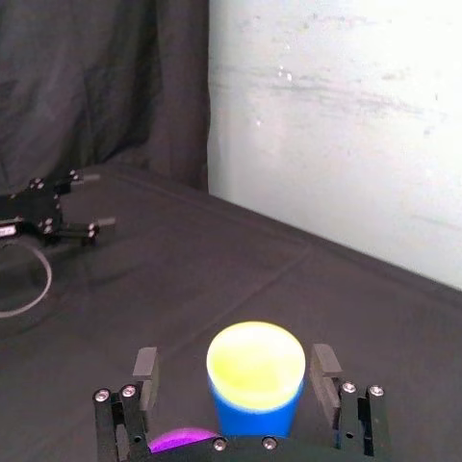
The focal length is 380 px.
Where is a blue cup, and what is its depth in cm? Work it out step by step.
Position in the image: (255, 358)
Endpoints: (208, 378), (302, 379)
Apparent size = √((302 − 208)² + (379 − 378)²) = 94 px
Real size ≈ 5.8 cm
Distance = focal length × real size ÷ apparent size = 380 × 5.8 ÷ 94 = 23.4 cm
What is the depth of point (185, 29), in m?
0.838
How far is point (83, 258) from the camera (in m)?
0.539
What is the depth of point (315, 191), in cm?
87.0
